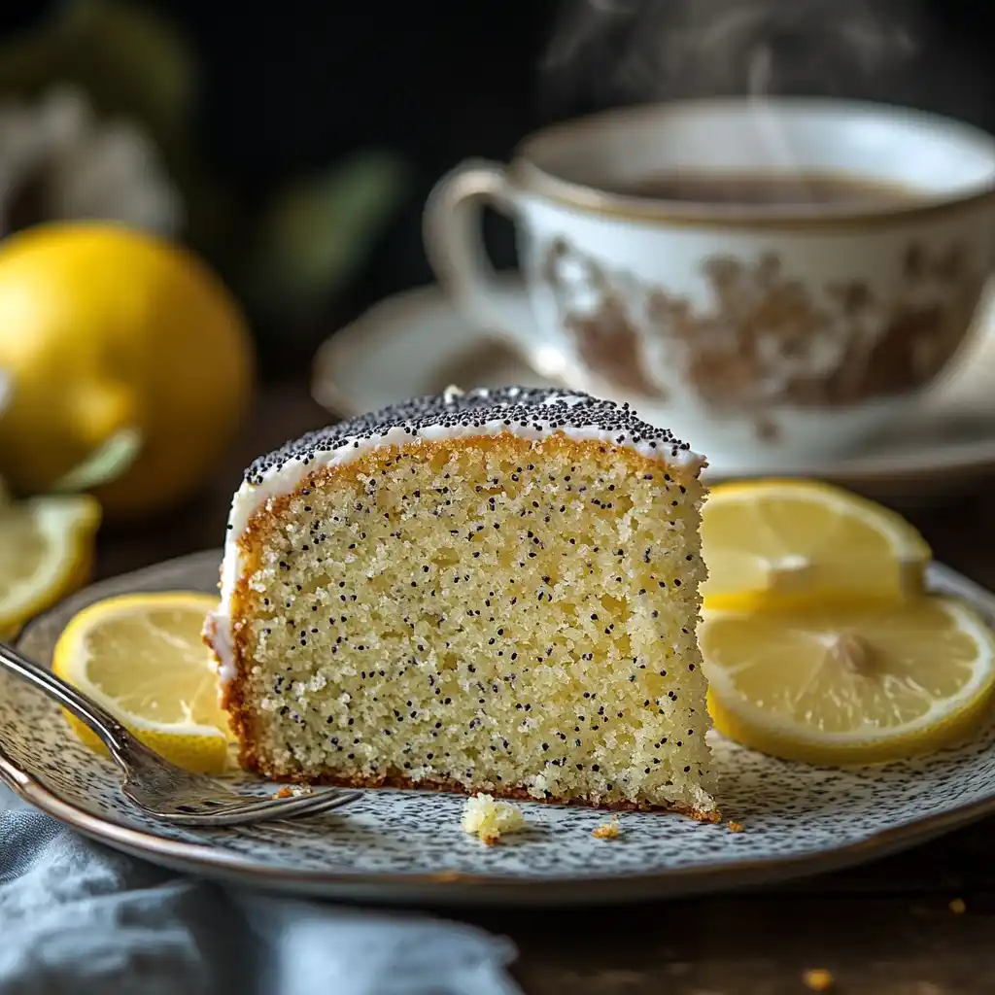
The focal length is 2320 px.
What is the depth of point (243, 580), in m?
0.402
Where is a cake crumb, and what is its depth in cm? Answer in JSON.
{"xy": [491, 819], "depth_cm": 37.4}
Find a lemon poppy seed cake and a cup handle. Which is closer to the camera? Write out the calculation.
Lemon poppy seed cake: at (471, 606), depth: about 39.8 cm
Cup handle: at (467, 239), depth: about 55.1 cm
Comparison: 39.8 < 55.1
Closer to the camera: lemon poppy seed cake
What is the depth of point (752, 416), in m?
0.515
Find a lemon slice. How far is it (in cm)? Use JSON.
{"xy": [805, 547], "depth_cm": 43.8}
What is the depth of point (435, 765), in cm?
40.4
